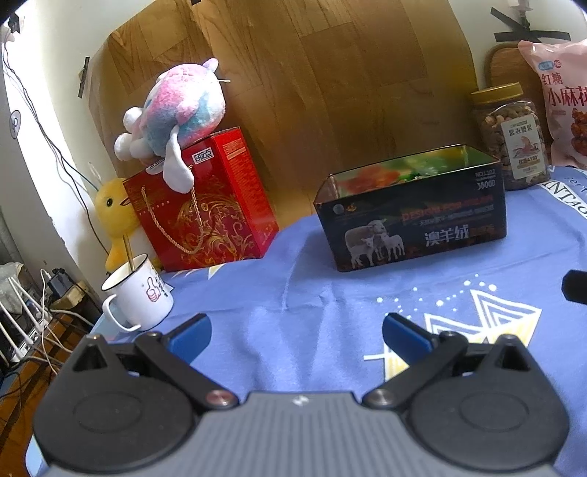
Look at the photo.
[request] Locate a wooden board and estimate the distance from the camera (mm). (Use 'n/a' if it's out of view.)
[reply] 312,91, 386 mm
[request] Point to a white mug. (Use 'n/a' if it's out of view.)
[reply] 139,293
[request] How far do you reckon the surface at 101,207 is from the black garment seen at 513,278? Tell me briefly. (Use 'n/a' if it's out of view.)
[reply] n/a
